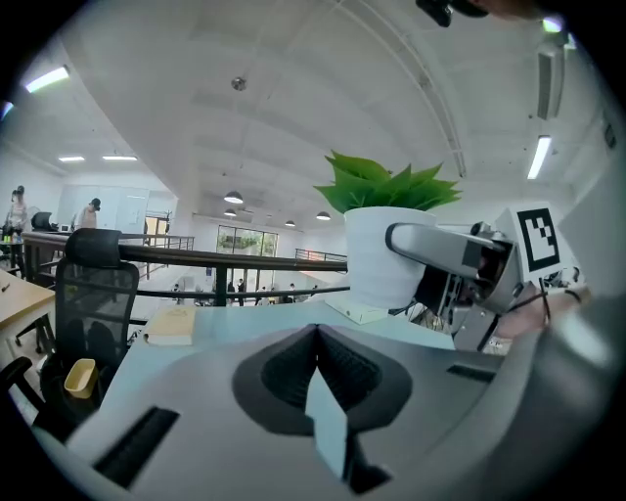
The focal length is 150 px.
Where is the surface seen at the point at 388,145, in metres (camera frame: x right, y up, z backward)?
(1.708, 2.414, -2.702)

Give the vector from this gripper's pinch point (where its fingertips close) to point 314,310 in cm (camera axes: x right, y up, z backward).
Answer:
(-0.2, -27.4, -67.5)

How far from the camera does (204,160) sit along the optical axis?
3.569 meters

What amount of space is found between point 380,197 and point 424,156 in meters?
4.239

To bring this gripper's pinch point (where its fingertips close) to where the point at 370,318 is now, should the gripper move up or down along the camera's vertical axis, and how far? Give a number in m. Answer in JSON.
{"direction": "down", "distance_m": 0.288}

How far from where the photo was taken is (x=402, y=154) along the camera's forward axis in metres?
2.846

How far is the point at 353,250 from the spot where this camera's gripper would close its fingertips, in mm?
74

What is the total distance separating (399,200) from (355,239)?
0.199ft

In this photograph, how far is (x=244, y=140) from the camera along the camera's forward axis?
299.7 centimetres

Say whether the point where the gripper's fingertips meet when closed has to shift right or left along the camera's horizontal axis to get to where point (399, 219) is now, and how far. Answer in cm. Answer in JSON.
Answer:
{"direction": "right", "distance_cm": 6.5}

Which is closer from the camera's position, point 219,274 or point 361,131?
point 219,274

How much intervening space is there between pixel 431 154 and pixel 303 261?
12.991 ft

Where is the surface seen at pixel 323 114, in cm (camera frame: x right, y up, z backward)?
(19.2, 264.0, -223.8)

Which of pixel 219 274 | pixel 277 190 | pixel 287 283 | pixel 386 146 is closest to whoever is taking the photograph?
pixel 219 274

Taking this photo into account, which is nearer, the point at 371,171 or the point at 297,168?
the point at 371,171

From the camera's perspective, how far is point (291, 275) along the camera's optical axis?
7.582 metres

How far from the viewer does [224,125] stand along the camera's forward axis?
2.436m

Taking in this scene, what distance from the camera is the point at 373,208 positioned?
0.402ft

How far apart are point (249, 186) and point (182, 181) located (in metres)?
2.436

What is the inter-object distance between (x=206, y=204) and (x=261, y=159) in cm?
355.8

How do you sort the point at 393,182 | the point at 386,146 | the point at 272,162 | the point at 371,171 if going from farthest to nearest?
the point at 272,162 > the point at 386,146 > the point at 371,171 > the point at 393,182

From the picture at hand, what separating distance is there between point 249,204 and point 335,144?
15.352 ft

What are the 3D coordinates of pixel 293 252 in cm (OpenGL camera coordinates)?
(-101.8, -6.7, -768.6)

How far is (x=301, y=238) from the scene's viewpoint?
25.844 ft

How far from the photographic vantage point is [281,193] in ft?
19.217

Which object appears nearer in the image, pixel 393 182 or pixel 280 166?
pixel 393 182

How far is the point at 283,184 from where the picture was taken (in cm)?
517.7
